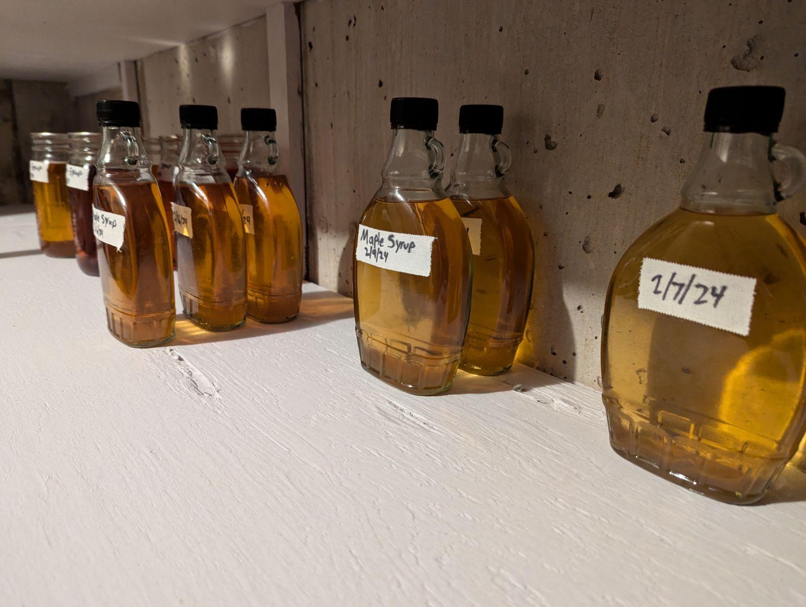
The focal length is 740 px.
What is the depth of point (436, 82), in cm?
52.9
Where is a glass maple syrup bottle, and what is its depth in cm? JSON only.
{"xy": [411, 263], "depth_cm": 44.6}
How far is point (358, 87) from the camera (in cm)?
60.2
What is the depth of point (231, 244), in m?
0.553
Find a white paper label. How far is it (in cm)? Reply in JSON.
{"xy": [697, 294], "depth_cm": 36.5}
